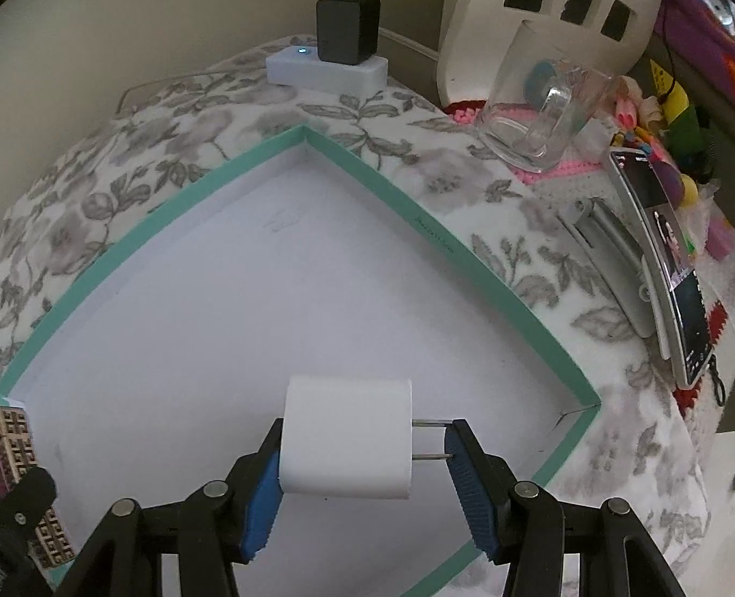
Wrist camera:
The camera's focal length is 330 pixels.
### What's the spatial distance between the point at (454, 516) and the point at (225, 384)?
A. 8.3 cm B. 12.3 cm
B

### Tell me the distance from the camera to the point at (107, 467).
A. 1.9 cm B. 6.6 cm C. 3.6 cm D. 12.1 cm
D

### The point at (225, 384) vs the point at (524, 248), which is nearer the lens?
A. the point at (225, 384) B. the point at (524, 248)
A

